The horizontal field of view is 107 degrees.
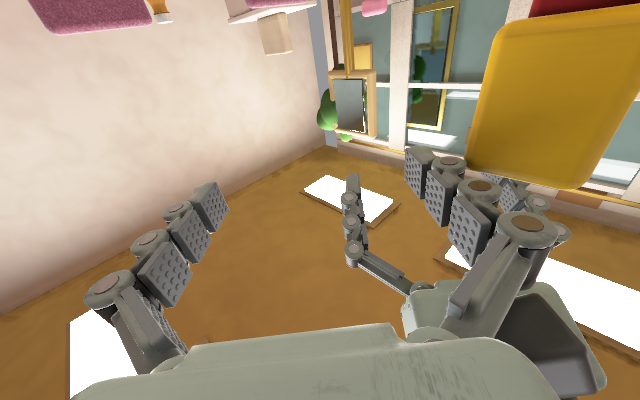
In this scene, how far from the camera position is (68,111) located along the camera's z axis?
109.57 inches

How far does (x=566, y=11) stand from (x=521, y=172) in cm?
5.5

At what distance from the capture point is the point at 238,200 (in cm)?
434.5

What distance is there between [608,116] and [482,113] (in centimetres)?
3.6

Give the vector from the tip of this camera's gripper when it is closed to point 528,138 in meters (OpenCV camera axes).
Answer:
(0.088, -0.012, -0.056)

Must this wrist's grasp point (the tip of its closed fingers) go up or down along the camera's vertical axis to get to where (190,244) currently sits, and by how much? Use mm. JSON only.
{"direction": "down", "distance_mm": 34}

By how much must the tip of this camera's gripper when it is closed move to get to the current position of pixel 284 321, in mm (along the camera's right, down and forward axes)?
(-348, 1223, 2203)

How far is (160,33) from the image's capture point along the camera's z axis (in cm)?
310.8

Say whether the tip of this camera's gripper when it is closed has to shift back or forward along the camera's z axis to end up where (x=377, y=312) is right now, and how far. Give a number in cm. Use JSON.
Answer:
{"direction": "forward", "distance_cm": 213.6}

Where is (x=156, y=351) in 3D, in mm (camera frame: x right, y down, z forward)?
(-45, 42, 66)

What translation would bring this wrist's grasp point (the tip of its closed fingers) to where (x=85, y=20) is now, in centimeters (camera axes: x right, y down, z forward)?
(-103.7, -78.6, 90.0)

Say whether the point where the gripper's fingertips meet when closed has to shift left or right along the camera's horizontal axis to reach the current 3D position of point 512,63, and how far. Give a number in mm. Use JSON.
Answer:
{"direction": "right", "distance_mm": 77}

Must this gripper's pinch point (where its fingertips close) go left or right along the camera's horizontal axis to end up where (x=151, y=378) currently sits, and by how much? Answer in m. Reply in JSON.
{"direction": "left", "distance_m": 0.025}

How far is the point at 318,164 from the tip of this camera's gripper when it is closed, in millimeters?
4948

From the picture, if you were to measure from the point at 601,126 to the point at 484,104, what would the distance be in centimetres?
3.6

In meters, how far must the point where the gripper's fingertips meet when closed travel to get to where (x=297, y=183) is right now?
4.405

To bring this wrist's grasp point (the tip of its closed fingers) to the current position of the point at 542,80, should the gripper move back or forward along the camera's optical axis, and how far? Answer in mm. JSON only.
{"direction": "back", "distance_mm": 65}

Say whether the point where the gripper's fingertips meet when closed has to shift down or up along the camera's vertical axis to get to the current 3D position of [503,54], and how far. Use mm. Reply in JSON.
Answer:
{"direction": "up", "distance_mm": 42}

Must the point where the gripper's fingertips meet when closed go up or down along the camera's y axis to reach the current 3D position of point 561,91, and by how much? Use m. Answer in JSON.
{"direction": "up", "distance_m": 0.025}

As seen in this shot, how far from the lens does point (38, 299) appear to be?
10.153 ft
